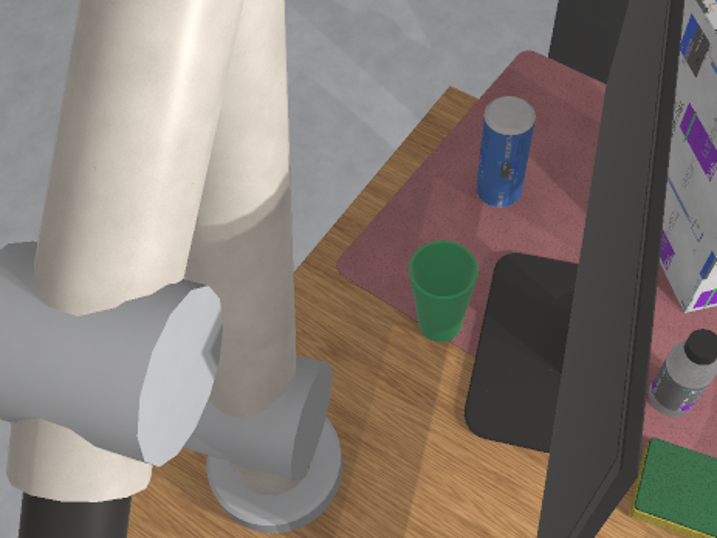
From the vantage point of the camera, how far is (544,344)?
876mm

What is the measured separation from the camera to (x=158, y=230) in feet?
1.366

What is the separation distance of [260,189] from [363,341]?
0.417 meters

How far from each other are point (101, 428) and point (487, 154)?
0.600 metres

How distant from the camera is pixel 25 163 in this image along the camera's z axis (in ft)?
6.412

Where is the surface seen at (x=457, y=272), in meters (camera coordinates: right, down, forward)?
(0.100, 0.003, 0.859)

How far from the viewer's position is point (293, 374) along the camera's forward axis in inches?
25.79

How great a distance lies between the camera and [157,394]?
0.420 metres

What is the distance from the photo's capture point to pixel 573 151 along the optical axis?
102.1cm

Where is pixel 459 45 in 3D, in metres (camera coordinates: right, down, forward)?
(0.246, -0.544, 2.082)

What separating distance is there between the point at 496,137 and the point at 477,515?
0.379 m

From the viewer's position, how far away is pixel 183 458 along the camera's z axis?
2.769 ft

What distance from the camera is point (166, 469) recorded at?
83.9 centimetres

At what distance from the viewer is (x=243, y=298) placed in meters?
0.562

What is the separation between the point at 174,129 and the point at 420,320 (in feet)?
1.660

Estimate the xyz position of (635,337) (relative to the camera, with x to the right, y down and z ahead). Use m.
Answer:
(0.127, 0.031, 0.389)
